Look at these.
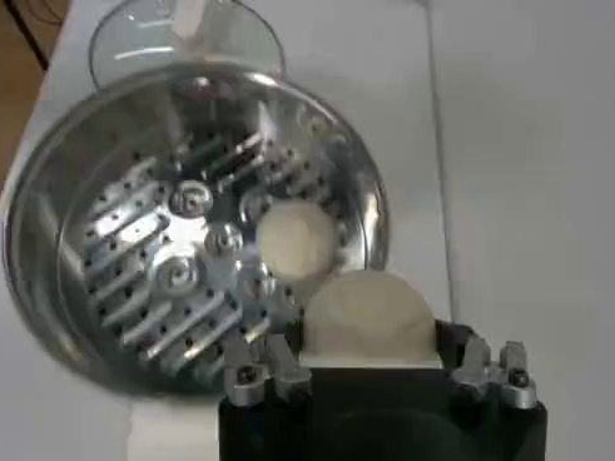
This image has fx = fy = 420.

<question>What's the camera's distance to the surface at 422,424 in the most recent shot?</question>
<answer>114mm.</answer>
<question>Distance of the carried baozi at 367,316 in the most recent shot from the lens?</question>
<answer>192mm.</answer>
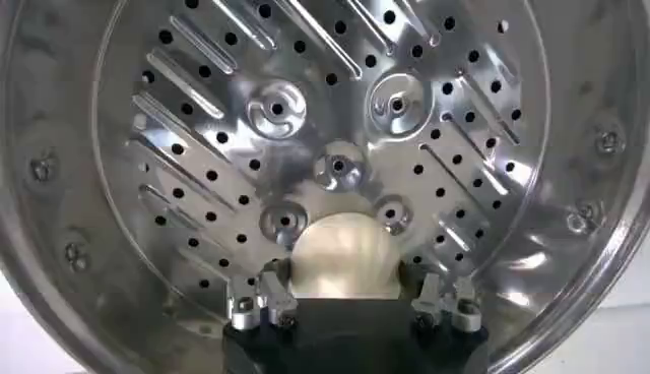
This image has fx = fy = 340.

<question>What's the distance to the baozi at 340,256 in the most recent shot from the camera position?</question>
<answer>199mm.</answer>
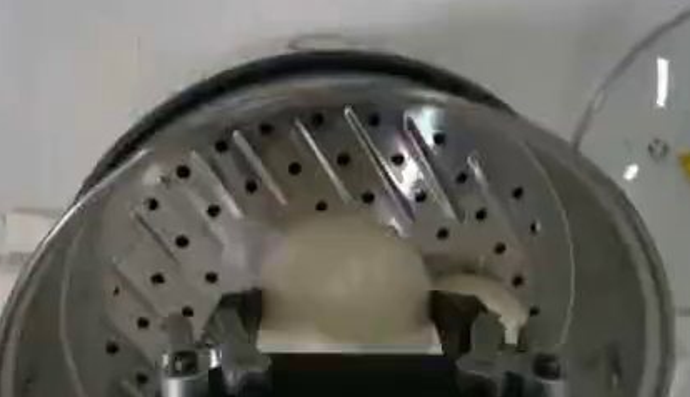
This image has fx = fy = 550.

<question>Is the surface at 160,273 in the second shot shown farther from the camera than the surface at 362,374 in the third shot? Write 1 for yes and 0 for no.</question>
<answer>1</answer>
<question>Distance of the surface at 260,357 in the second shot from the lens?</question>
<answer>113mm.</answer>
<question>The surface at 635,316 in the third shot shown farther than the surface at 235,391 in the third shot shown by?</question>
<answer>151mm.</answer>
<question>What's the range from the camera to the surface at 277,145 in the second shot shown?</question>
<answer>208mm.</answer>
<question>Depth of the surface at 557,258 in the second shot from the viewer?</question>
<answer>205mm.</answer>
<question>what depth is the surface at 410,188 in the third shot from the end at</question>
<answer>639mm.</answer>
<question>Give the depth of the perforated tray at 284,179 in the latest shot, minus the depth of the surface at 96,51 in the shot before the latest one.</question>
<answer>114mm.</answer>
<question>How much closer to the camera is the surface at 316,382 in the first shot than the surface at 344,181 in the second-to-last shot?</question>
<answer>84mm.</answer>
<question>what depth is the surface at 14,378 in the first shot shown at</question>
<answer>481mm.</answer>
